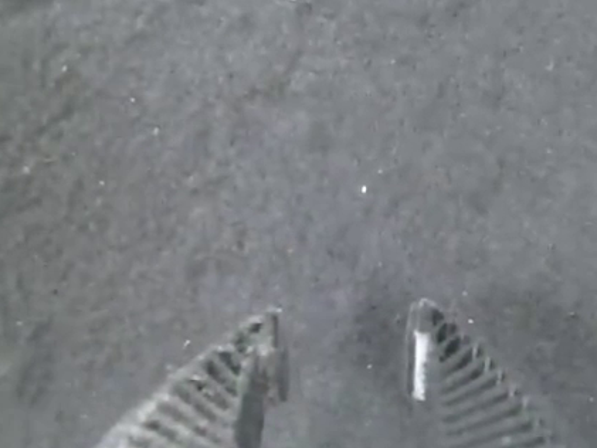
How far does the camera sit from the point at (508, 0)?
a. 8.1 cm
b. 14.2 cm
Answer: b
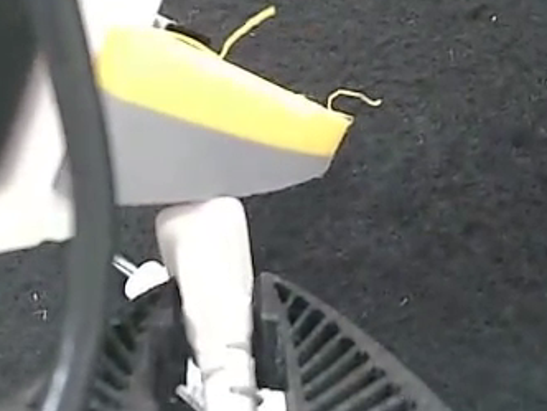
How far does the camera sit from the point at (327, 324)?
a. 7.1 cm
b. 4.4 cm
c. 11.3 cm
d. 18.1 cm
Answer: c
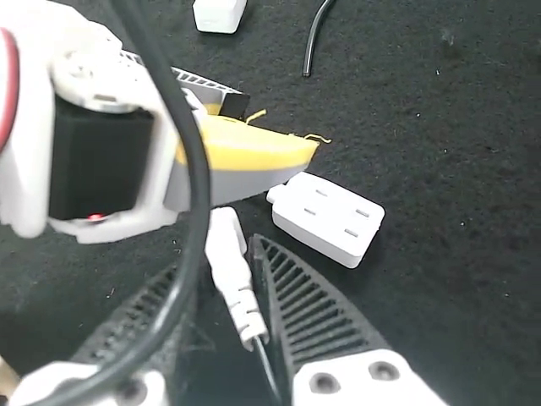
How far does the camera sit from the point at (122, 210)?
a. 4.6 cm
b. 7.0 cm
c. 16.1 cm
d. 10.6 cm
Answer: d
